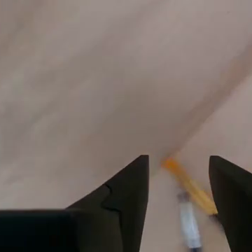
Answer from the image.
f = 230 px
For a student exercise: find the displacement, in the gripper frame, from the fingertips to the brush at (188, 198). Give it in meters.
0.007 m to the right, 0.034 m down, 0.022 m forward

